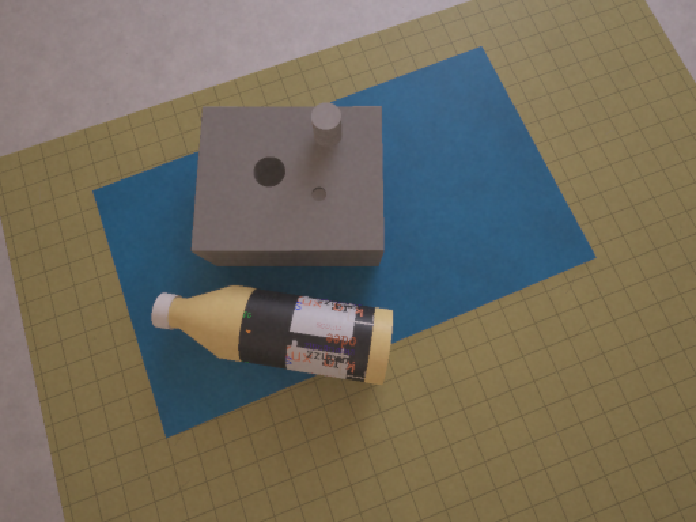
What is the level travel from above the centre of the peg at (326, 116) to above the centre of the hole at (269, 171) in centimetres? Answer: 6 cm
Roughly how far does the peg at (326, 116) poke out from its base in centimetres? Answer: 3 cm
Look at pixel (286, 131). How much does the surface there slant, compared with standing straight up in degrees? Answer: 90°
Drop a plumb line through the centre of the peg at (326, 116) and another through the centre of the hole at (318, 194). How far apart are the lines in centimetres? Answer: 5 cm
